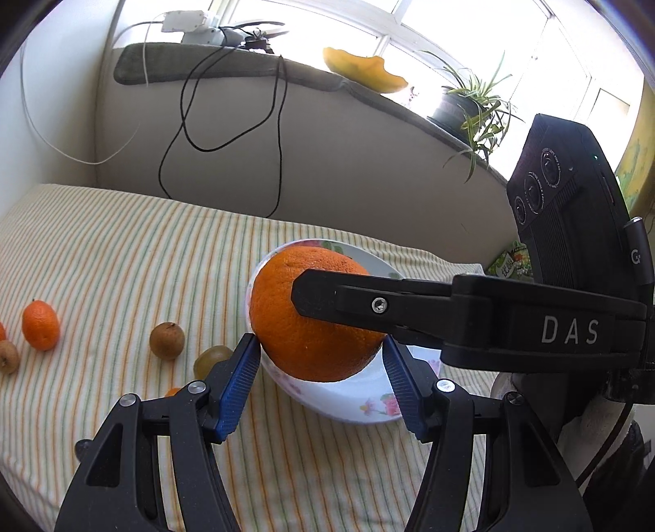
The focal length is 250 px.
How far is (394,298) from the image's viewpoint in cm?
7.1

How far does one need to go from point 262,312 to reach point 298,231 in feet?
0.665

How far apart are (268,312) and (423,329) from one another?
6.7 cm

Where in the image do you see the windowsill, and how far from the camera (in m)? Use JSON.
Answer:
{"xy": [292, 70], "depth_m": 0.309}

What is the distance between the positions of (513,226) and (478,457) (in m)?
0.736

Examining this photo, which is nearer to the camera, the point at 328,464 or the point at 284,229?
the point at 328,464

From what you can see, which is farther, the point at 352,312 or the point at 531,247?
the point at 531,247

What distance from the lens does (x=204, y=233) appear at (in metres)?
0.240

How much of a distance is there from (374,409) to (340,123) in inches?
16.96

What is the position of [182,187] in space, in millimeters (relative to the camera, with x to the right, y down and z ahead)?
(-278, -168, 422)

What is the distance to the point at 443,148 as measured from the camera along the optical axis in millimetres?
442

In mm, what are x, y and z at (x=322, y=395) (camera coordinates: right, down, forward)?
(0, 81, 152)

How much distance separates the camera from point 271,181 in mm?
457

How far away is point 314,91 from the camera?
1.118ft

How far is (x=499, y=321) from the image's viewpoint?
0.045 metres

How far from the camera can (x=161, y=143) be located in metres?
0.346

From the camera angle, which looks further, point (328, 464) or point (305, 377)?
point (328, 464)

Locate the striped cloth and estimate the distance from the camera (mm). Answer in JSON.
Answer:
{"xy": [123, 262], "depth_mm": 175}

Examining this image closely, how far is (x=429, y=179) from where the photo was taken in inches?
19.51
